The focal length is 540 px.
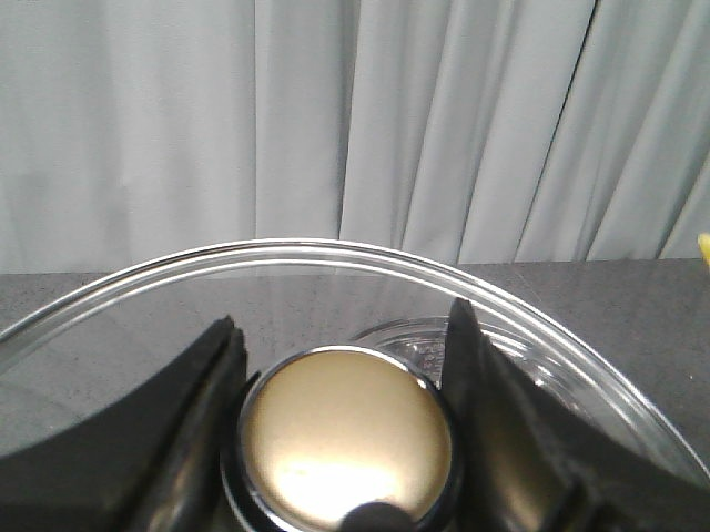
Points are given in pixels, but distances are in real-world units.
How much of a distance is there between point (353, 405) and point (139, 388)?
0.037m

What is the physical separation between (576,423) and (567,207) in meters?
0.805

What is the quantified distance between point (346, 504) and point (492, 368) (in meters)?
0.034

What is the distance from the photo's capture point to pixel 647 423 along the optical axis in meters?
0.168

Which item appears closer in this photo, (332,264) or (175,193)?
(332,264)

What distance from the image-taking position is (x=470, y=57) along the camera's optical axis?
2.227 ft

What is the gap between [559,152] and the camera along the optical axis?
0.764 meters

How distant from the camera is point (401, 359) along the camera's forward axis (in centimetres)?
11.1

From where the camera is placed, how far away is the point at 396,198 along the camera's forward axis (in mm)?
756

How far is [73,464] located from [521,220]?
2.641ft

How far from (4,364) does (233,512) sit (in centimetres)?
10.4

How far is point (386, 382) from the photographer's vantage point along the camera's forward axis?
0.105 meters

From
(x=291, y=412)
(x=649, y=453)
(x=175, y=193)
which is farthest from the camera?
(x=175, y=193)

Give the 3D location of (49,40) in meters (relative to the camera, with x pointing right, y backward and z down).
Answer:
(-0.323, -0.578, -0.212)

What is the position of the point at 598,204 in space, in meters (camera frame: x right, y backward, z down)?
(0.370, -0.836, -0.056)

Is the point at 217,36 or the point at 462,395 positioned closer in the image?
the point at 462,395

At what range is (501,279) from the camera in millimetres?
812

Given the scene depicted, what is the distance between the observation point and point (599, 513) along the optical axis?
6.4 cm

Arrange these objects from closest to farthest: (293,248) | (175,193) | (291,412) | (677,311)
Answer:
(291,412) → (293,248) → (175,193) → (677,311)

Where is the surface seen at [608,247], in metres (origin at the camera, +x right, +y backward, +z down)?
(0.405, -0.879, 0.010)

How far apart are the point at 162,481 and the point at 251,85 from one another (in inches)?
23.80

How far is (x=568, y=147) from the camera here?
0.764 m

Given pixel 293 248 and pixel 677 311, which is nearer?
pixel 293 248
